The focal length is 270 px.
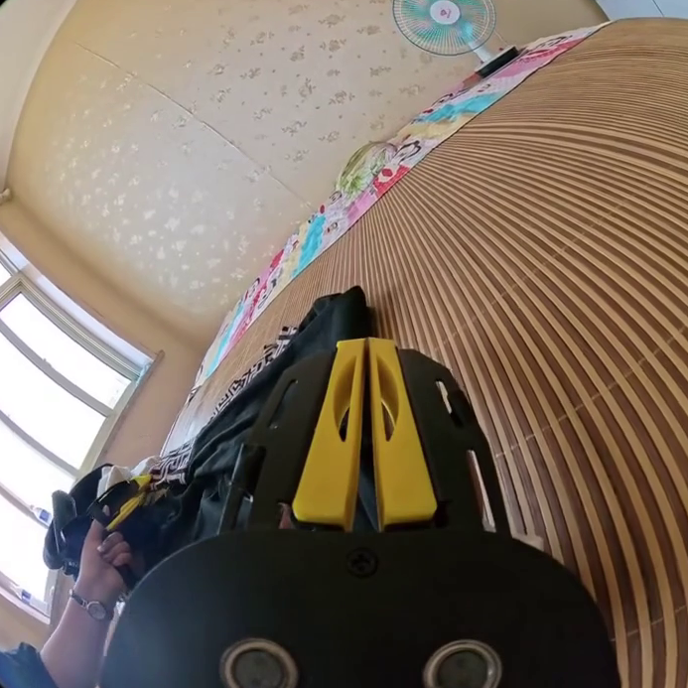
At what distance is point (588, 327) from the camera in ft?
0.385

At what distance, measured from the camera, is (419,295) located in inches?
10.70

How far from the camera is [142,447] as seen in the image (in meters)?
1.369

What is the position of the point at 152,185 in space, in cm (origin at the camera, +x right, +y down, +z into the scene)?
(-116.5, -94.9, 128.0)

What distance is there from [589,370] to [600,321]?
0.033 meters

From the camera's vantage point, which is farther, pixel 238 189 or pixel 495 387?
pixel 238 189

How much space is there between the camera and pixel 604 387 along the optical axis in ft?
0.312

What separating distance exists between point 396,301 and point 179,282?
1903 mm

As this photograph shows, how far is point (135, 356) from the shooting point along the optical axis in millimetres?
1749

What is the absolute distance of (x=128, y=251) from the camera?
5.066 feet

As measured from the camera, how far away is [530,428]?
11.9 centimetres

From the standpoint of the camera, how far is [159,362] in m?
1.748

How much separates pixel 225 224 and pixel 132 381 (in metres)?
1.354

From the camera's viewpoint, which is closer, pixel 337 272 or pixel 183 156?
pixel 337 272

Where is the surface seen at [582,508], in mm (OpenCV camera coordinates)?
(100, 70, 77)

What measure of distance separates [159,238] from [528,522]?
6.777ft

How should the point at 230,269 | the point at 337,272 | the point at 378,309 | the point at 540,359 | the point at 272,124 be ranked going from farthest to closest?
the point at 230,269 → the point at 272,124 → the point at 337,272 → the point at 378,309 → the point at 540,359

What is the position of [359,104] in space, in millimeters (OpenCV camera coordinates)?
(60, -1158, 1046)

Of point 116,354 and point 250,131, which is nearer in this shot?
point 250,131

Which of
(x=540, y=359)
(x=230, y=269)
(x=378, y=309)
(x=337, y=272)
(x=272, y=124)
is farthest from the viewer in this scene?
(x=230, y=269)

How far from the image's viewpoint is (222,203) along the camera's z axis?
1390 millimetres

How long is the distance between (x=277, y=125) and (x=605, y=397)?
1.592 m

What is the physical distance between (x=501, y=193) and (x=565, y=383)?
0.247 m
